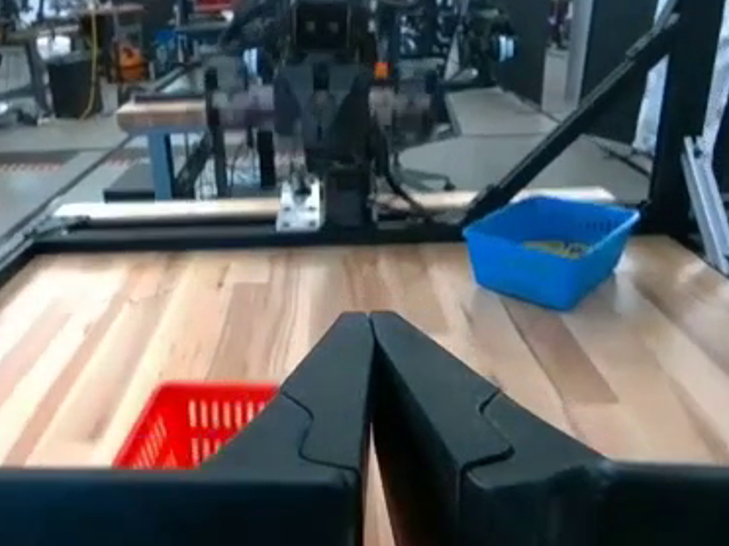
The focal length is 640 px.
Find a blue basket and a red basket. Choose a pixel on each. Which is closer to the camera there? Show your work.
Blue basket: pixel (543, 276), depth ≈ 55.3 cm
Red basket: pixel (196, 413), depth ≈ 38.0 cm
Comparison: 38.0 < 55.3
Closer to the camera: red basket
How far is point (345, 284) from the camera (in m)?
0.630
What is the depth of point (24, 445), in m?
0.420
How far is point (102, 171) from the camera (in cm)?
412.6
